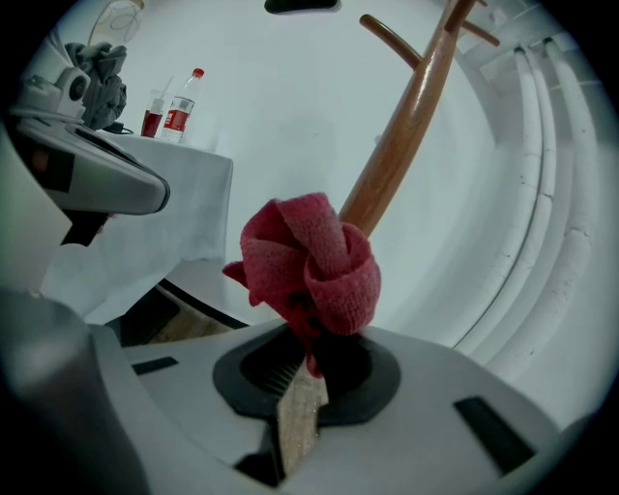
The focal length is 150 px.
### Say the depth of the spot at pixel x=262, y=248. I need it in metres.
I'd say 0.083 m.

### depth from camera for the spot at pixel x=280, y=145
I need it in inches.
Around 12.4 in.

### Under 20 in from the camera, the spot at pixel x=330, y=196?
yes

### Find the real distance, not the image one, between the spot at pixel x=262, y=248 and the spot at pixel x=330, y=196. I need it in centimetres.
My estimate is 29.0 cm.

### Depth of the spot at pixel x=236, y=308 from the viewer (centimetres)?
Maybe 50.0 cm.

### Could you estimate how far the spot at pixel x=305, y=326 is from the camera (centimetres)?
Somewhere near 8.5 cm.

